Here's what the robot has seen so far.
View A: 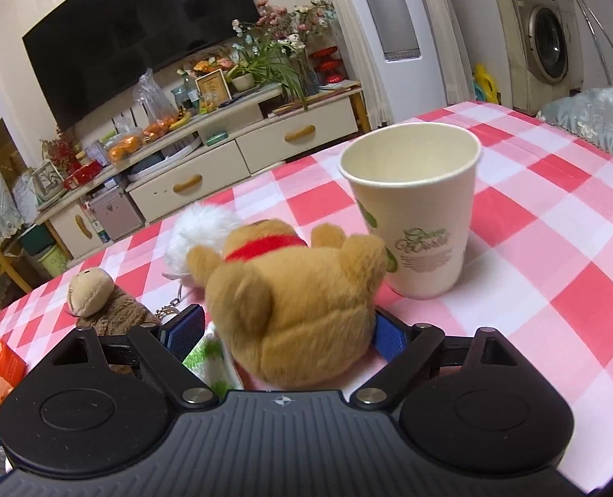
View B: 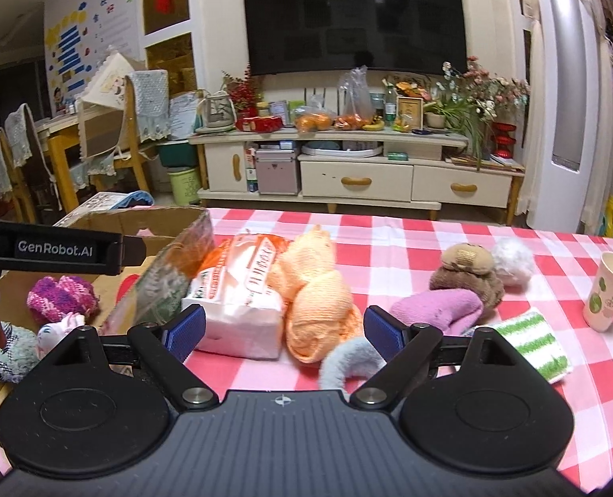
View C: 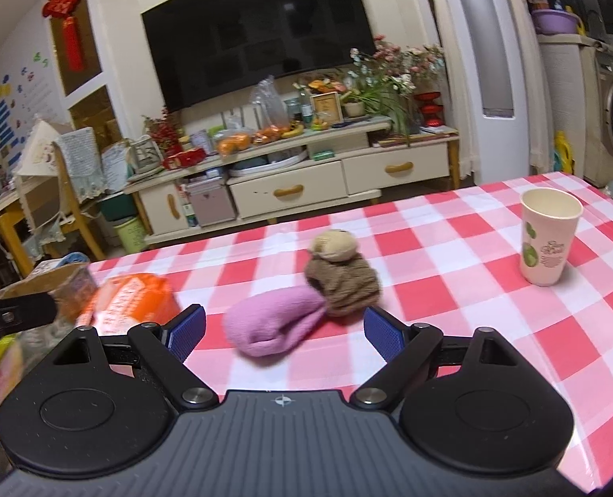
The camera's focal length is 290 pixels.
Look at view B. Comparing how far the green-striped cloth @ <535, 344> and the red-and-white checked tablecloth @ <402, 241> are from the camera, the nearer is the green-striped cloth.
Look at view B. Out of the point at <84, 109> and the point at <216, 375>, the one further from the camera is the point at <84, 109>.
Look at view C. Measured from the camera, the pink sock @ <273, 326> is 23 cm away.
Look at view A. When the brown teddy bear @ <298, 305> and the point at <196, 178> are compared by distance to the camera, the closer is the brown teddy bear @ <298, 305>.
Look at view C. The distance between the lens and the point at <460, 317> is 24 cm.
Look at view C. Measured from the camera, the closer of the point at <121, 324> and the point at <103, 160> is the point at <121, 324>.
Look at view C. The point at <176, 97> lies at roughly 132 cm from the camera.
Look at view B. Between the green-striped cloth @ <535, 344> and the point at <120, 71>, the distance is 179 cm.
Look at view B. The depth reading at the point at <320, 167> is 127 cm.
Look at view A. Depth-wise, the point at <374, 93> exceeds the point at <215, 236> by 88 cm.
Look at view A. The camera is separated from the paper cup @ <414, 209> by 12 cm.
